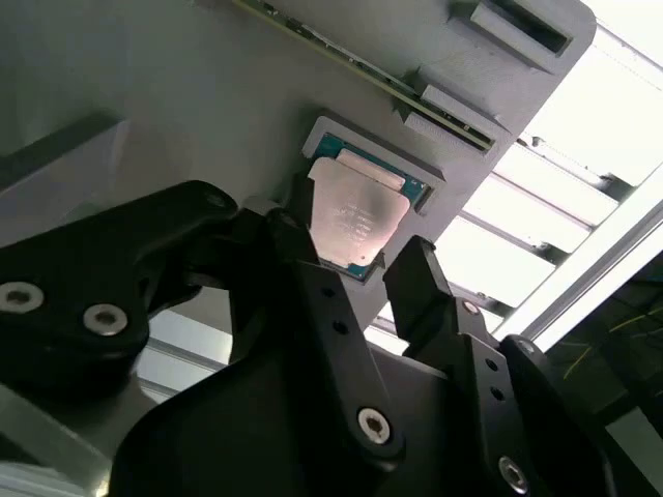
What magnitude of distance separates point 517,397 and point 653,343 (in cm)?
159.4

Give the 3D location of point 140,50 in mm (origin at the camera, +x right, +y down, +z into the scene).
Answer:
(-71, -74, 153)

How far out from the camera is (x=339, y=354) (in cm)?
7.2

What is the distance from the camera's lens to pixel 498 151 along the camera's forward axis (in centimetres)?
16.7

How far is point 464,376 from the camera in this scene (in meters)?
0.088

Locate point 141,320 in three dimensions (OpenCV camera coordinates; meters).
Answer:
(-0.030, 0.012, 0.066)

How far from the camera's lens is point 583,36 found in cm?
12.5

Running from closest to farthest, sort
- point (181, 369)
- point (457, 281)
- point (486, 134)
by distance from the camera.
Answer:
point (486, 134), point (457, 281), point (181, 369)

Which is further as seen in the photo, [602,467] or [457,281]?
[457,281]

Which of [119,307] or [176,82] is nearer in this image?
[119,307]

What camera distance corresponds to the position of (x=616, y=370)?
121.4cm

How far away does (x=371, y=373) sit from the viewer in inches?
2.85

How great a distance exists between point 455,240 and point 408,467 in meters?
0.148

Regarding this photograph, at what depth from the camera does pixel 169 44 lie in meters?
0.151

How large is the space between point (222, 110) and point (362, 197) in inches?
2.60

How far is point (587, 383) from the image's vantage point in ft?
4.869

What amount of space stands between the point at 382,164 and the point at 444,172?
30 millimetres
